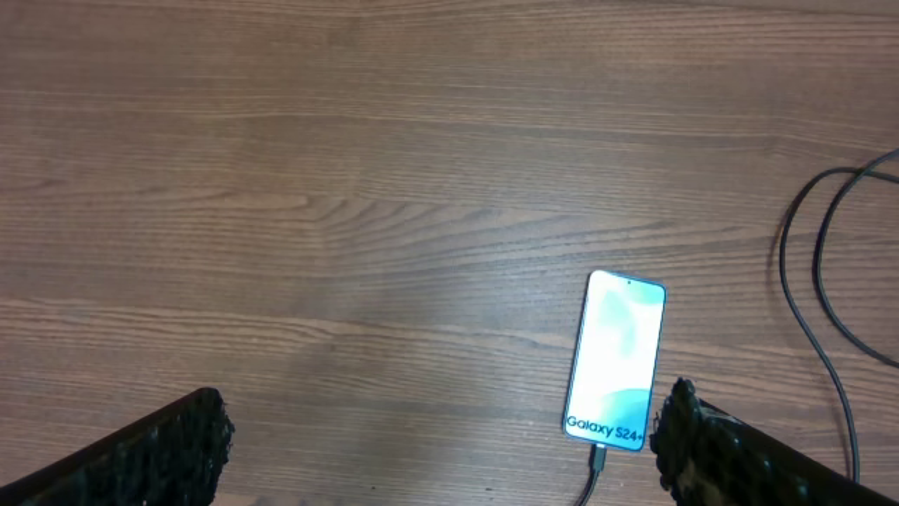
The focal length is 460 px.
Right now, the phone is 37.5 cm from the gripper tips.
